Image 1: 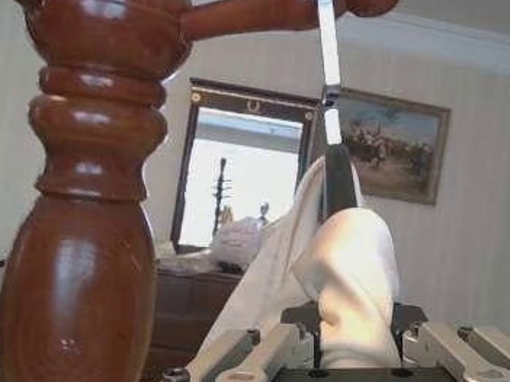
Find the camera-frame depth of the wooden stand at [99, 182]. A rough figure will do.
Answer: 1 foot
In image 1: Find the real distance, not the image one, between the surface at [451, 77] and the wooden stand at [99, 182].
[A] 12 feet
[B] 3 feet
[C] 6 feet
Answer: A
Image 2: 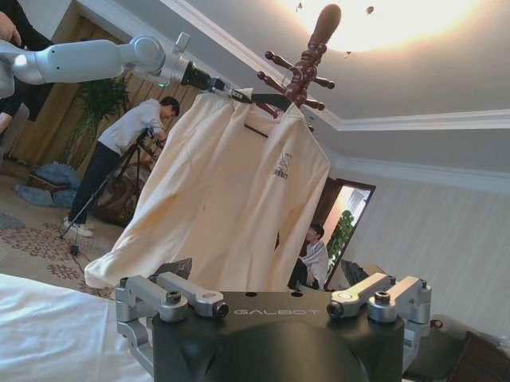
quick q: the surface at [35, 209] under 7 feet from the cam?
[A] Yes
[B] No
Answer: B
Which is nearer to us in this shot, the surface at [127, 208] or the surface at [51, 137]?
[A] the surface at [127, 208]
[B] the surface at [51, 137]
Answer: A
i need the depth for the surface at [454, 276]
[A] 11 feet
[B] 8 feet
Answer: A
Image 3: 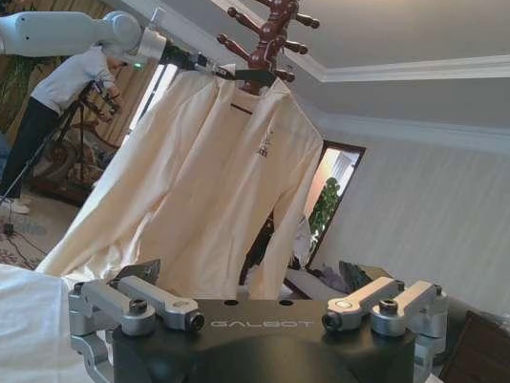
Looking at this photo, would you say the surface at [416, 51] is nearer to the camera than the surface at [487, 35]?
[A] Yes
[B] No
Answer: B
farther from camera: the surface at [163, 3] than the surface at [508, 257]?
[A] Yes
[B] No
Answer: A
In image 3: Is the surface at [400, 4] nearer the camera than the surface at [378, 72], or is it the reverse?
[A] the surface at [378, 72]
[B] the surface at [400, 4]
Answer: B
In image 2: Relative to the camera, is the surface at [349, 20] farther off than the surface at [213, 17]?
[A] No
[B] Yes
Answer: A
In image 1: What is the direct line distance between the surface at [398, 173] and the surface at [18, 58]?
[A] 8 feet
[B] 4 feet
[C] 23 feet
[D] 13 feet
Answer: A
